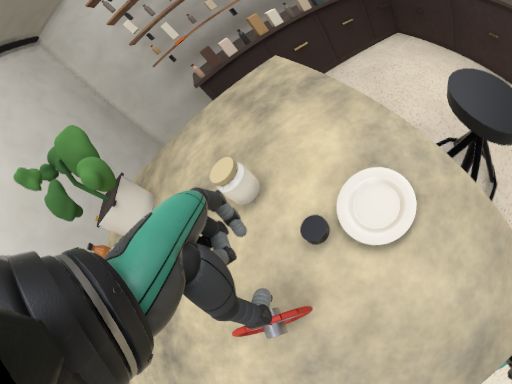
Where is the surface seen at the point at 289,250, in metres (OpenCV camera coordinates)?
(0.068, 0.119, 0.395)

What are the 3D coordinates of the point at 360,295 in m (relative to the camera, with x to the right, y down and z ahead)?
(0.177, 0.175, 0.278)

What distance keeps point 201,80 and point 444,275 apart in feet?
7.031

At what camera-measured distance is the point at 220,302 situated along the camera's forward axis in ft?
0.323

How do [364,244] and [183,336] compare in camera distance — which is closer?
[364,244]

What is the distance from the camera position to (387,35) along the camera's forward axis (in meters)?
1.752

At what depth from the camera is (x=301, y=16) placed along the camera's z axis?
4.803ft

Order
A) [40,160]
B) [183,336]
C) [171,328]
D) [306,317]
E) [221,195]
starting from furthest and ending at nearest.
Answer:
[40,160]
[171,328]
[183,336]
[306,317]
[221,195]

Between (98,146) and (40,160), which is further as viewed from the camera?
(98,146)

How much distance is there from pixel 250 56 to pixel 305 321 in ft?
7.046

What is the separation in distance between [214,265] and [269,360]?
353 millimetres

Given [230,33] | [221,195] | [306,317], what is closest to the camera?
[221,195]

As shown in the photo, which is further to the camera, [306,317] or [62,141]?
[62,141]

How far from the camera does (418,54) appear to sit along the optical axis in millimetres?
1386

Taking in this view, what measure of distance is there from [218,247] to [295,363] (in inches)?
11.93

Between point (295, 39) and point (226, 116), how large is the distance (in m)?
1.635

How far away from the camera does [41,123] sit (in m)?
1.090

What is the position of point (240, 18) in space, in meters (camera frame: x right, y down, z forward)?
(-0.221, -2.474, 2.111)

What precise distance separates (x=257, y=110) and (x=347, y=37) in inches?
84.63

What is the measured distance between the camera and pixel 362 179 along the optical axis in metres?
0.363

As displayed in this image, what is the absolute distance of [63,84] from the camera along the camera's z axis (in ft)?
4.915

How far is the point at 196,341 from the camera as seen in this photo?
0.392 metres

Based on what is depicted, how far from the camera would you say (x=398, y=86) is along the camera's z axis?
139.6 centimetres
